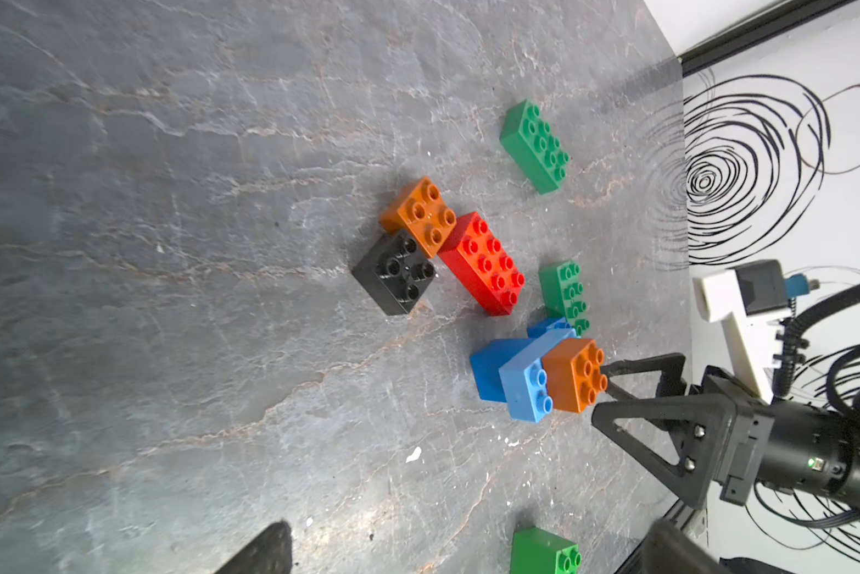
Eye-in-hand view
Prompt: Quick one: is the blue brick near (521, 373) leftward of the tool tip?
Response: No

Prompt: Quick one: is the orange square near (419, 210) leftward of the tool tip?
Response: Yes

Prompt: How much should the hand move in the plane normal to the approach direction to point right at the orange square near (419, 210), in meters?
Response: 0.025 meters to the left, 0.050 meters up

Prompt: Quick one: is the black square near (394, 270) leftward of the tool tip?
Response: Yes

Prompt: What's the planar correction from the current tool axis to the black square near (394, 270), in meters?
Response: 0.037 meters to the left, 0.027 meters up

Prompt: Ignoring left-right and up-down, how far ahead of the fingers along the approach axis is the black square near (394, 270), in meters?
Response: 0.120 meters

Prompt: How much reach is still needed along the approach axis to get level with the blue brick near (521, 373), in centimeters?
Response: 11.2 centimeters

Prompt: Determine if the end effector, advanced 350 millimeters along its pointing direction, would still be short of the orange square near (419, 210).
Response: No

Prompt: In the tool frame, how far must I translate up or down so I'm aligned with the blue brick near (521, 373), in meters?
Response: 0.027 meters down

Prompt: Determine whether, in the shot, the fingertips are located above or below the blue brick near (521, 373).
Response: Below

